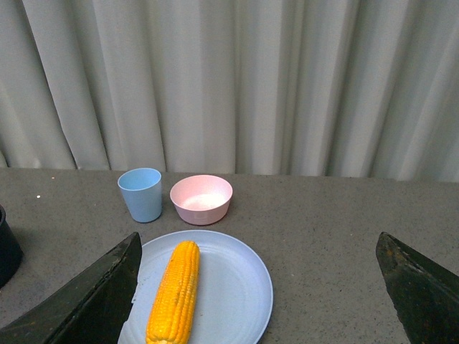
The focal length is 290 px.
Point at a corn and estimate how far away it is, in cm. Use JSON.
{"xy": [171, 315], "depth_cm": 32.1}
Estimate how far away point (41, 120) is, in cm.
65.1
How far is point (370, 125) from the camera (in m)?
0.63
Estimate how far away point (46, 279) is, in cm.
43.2
